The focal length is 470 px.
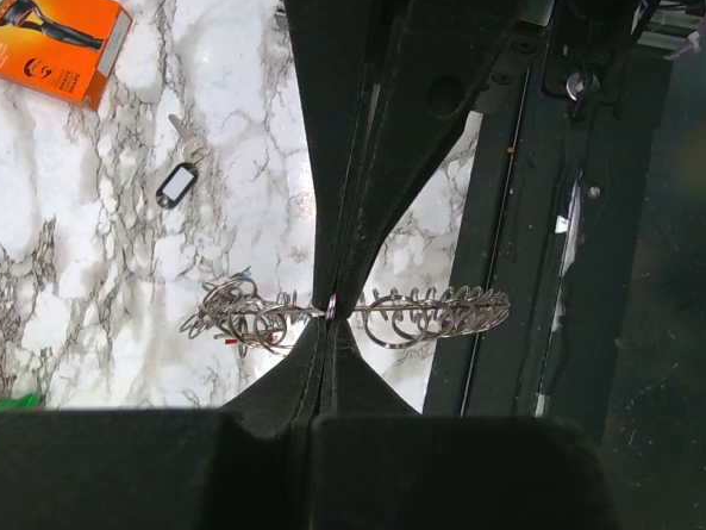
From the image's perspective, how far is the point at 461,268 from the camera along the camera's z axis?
43.0 centimetres

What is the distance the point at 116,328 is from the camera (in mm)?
430

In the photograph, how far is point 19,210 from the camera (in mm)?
438

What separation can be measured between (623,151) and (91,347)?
52.8 cm

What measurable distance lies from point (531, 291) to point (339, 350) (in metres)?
0.357

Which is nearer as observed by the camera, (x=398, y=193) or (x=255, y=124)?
(x=398, y=193)

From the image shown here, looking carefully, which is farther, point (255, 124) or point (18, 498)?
point (255, 124)

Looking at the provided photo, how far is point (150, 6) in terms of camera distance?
44.8cm

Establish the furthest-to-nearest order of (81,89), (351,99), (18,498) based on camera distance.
1. (81,89)
2. (351,99)
3. (18,498)

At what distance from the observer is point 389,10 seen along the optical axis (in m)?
0.092

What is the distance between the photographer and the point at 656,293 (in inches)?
16.73

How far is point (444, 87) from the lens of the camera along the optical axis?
97mm

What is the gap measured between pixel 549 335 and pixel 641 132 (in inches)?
8.17

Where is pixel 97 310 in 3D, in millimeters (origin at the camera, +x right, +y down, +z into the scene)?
(-240, 42, 431)

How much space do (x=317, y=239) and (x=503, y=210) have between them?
1.109ft

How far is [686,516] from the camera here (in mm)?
413

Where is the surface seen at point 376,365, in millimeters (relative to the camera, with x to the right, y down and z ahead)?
(22, 91, 426)

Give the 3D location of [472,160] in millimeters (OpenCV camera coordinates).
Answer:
(111, -98, 436)

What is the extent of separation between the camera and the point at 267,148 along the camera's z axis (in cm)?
43.9

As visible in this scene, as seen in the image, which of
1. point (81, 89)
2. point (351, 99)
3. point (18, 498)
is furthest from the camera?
point (81, 89)

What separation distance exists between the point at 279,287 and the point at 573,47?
1.163ft

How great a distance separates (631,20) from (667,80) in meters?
0.065

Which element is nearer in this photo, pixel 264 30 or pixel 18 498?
pixel 18 498
